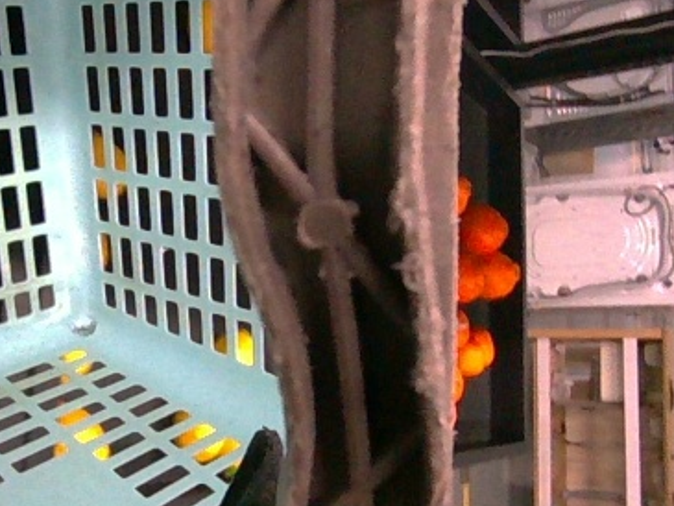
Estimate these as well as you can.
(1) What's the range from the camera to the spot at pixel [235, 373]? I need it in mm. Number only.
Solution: 316
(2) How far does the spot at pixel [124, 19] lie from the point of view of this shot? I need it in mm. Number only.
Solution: 303
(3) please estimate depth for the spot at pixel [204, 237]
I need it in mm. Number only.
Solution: 304
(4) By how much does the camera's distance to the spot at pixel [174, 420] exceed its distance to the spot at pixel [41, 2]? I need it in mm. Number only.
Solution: 53
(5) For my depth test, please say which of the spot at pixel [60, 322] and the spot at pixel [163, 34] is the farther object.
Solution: spot at pixel [60, 322]
